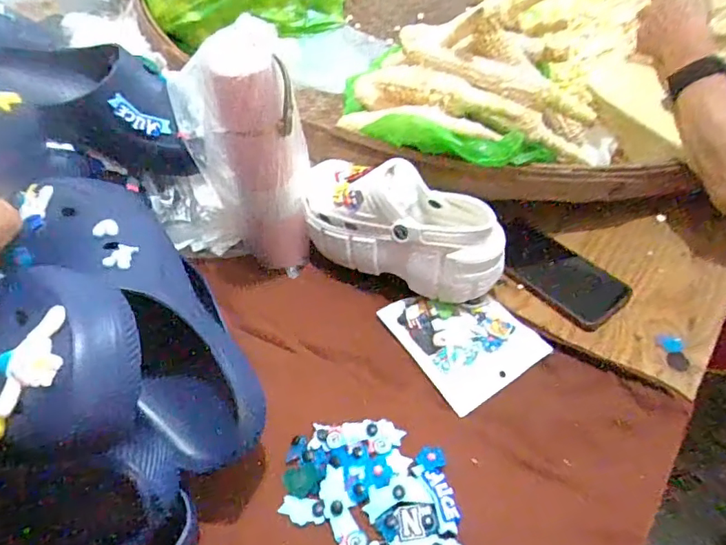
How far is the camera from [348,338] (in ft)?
1.82

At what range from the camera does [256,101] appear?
1.545ft

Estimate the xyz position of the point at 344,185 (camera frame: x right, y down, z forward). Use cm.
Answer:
(-1.9, -9.3, 55.5)

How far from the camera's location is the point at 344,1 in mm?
997

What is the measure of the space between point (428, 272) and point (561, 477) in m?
0.22

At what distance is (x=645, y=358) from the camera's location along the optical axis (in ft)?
1.67

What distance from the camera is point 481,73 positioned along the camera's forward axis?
1.924 ft

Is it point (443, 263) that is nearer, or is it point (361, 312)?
point (443, 263)

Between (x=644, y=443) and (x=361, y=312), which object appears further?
(x=361, y=312)

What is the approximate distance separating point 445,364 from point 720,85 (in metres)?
0.46

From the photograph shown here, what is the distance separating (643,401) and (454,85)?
0.37 m

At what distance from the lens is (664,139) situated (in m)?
0.60

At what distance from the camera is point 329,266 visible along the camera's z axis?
0.62 metres

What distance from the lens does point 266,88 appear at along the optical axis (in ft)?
1.54

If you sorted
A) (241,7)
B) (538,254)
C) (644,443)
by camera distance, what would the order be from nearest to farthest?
(644,443)
(538,254)
(241,7)

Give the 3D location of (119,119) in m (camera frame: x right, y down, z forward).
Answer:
(-0.253, -0.159, 0.541)

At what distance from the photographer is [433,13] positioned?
0.95 m

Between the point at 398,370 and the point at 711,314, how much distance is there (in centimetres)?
31.9

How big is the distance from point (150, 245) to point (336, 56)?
59.7 centimetres

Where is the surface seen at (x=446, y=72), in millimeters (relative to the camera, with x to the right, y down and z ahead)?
(93, -223, 581)

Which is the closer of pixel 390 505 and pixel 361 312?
pixel 390 505

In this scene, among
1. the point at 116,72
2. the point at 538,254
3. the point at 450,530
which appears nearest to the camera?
the point at 450,530

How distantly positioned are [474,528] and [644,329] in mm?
265
